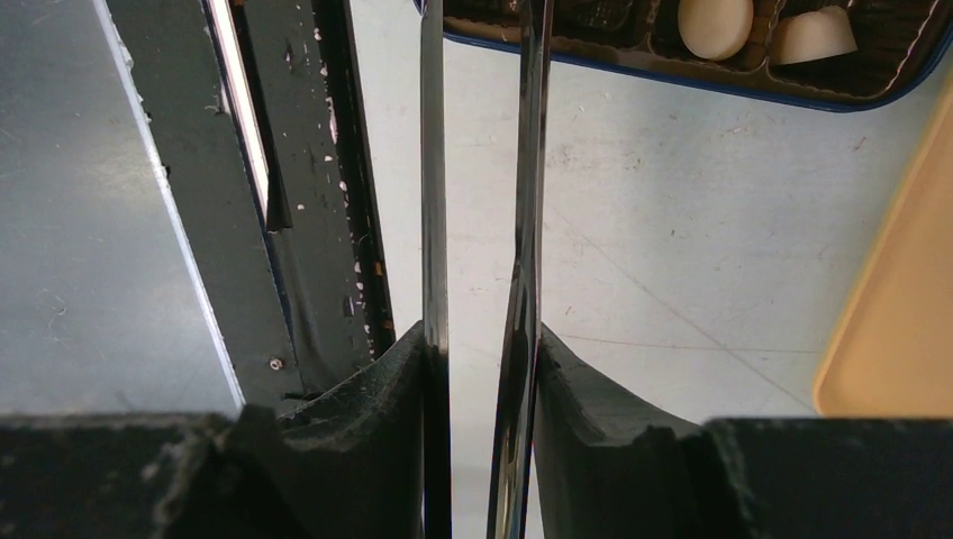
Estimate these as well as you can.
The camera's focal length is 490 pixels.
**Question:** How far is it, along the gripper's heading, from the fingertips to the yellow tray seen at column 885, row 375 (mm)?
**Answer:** approximately 44 mm

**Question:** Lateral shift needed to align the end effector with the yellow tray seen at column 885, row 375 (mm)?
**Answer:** right: 229 mm

